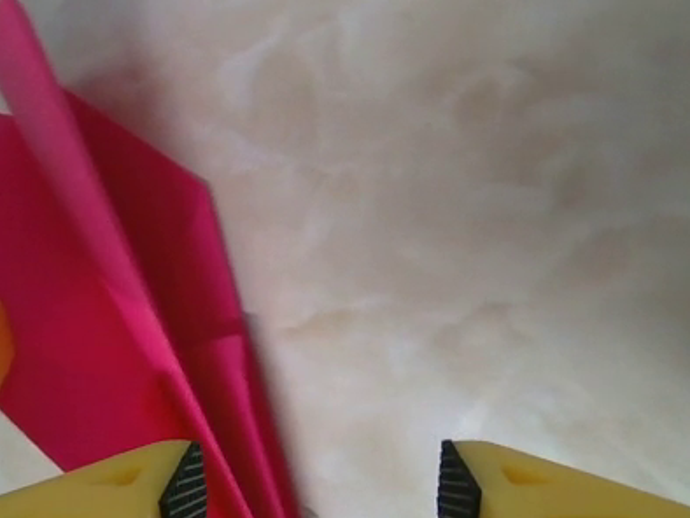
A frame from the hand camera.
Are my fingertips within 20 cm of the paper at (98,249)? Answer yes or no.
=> yes
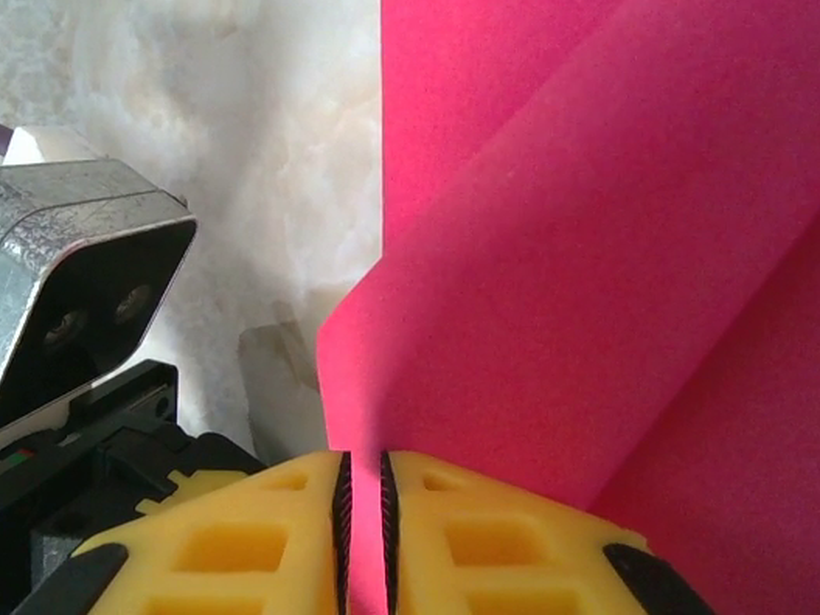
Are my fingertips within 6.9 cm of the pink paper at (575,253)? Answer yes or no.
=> yes
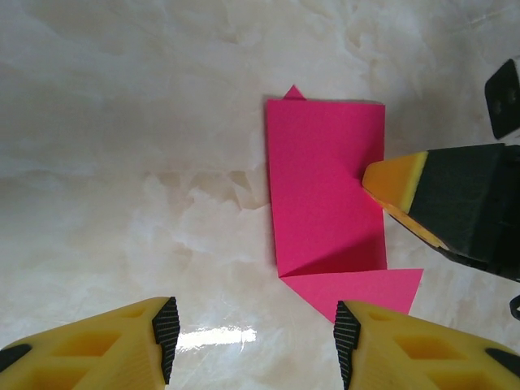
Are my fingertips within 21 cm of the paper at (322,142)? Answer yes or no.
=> yes
